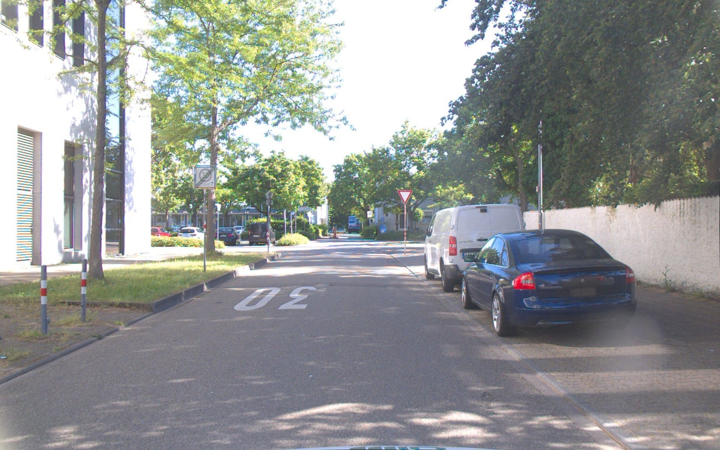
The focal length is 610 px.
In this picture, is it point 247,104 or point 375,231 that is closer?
point 247,104

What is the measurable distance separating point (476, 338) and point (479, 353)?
0.94 metres

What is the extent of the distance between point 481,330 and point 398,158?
165 feet

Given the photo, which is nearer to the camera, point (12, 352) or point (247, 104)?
point (12, 352)

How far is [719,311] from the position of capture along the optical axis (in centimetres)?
955

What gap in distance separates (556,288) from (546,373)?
1511 mm

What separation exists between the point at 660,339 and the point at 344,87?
64.7ft

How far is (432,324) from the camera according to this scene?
31.4ft

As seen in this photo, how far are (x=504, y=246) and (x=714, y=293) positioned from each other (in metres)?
4.67

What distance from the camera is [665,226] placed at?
41.4 feet

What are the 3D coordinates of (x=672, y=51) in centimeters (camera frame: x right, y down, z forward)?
(322, -170, 635)

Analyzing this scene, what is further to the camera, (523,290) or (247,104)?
(247,104)

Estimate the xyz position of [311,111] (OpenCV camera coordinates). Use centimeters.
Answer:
(-241, -468, 2700)

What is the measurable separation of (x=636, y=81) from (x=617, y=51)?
106cm

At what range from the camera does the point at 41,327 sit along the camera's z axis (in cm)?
882

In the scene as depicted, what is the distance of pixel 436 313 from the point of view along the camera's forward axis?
10763 millimetres

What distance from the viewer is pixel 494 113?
7.10m

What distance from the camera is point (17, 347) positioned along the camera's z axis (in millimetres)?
7712

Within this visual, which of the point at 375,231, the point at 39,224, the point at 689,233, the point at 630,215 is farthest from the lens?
the point at 375,231

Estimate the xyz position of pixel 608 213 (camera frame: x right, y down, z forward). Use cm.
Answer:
(618, -18, 1540)

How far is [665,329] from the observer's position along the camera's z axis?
8286 mm

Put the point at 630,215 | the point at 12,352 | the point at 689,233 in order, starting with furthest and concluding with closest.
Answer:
the point at 630,215, the point at 689,233, the point at 12,352

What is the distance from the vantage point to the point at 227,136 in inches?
1069
